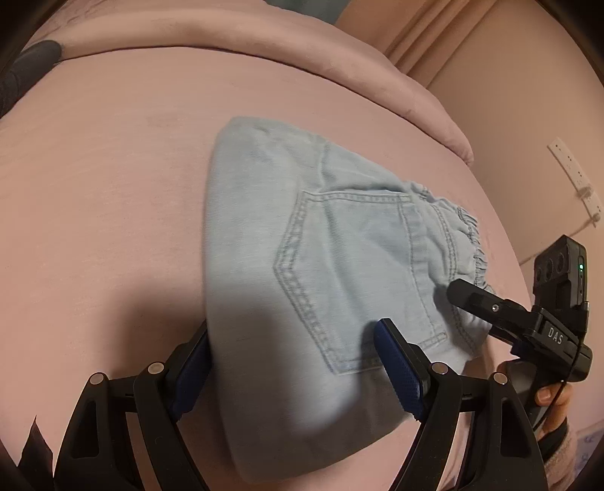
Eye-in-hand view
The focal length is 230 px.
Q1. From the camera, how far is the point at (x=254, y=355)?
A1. roughly 3.8 inches

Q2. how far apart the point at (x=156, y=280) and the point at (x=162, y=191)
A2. roughly 2.2 inches

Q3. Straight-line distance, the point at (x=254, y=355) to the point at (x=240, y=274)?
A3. roughly 1.5 inches

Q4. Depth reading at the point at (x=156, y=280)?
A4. roughly 4.0 inches

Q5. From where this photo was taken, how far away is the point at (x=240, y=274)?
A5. roughly 4.3 inches

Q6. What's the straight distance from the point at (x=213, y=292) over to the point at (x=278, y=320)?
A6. roughly 1.3 inches

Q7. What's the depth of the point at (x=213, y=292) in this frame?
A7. roughly 4.1 inches

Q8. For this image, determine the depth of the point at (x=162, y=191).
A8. roughly 4.7 inches

